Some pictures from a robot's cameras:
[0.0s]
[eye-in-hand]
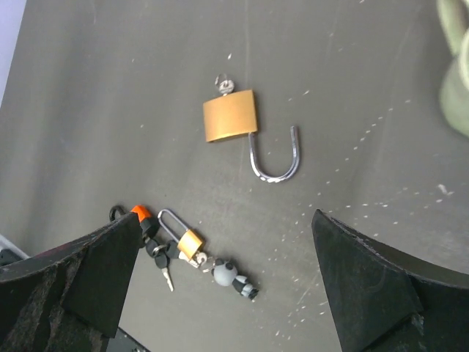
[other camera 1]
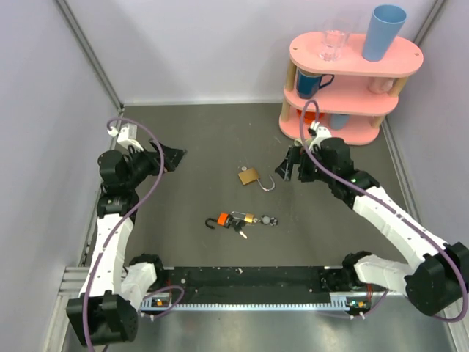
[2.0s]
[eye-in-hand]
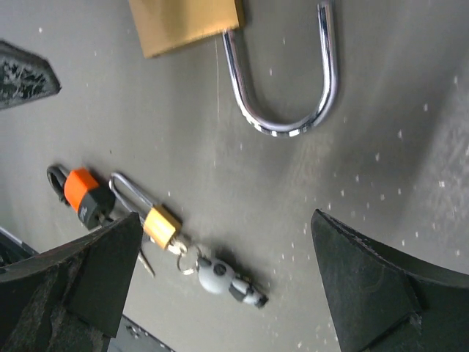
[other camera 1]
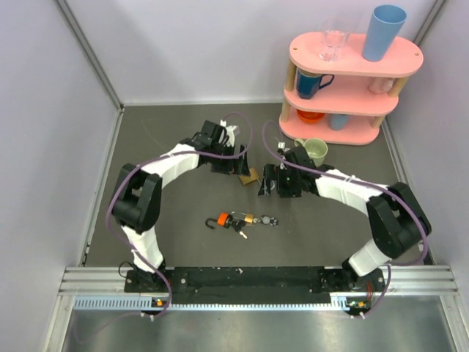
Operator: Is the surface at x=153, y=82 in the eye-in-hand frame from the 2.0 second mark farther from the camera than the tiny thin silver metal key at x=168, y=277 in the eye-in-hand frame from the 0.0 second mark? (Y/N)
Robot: N
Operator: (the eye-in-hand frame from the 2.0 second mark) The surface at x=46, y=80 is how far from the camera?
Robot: 10.5 cm
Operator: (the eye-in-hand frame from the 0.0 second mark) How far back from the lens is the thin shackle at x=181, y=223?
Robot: 37.1 cm
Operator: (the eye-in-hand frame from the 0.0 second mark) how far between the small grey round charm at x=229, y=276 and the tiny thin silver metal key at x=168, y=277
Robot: 10.3 cm
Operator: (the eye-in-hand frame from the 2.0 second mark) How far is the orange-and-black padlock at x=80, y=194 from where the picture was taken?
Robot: 24.8 cm
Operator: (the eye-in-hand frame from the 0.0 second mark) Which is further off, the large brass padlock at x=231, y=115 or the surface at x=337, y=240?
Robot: the large brass padlock at x=231, y=115
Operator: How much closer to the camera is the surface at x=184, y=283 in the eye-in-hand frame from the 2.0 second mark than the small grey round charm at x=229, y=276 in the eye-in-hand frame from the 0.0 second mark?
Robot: 5.9 cm
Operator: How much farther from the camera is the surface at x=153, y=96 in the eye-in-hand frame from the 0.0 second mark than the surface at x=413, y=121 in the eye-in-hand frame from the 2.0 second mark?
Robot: 28.0 cm
